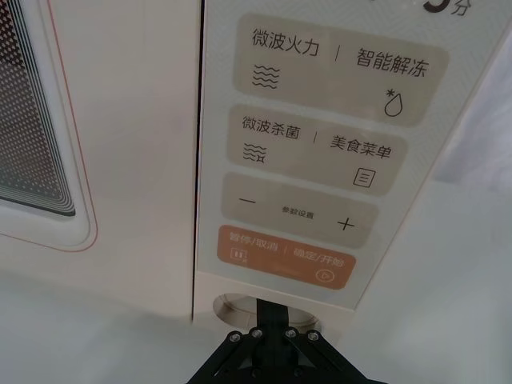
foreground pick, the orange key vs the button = the orange key
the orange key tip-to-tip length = 5.9 centimeters
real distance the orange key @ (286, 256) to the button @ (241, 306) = 5.8 centimeters
